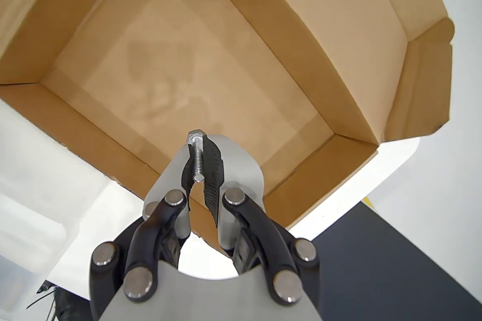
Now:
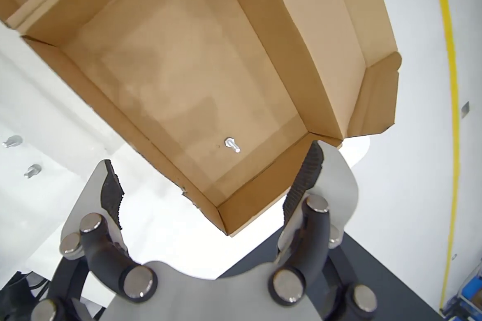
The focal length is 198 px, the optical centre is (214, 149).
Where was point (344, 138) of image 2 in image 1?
[381, 142]
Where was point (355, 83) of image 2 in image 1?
[393, 66]
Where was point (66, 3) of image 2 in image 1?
[24, 40]
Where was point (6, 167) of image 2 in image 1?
[20, 199]
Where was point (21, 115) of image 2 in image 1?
[22, 152]
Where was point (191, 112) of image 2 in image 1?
[187, 128]
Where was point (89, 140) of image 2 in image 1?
[89, 169]
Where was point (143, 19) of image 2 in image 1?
[118, 35]
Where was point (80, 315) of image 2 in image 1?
on the gripper
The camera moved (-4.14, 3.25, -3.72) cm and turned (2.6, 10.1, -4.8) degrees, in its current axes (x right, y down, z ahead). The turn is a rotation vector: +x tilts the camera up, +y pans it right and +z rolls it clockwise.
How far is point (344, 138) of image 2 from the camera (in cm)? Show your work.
Same point in image 1: (381, 142)
Lens distortion: too large to triangulate
Estimated depth ≈ 26.9 cm
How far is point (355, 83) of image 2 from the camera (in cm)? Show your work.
Same point in image 1: (393, 66)
Lens distortion: too large to triangulate
Estimated depth ≈ 31.0 cm
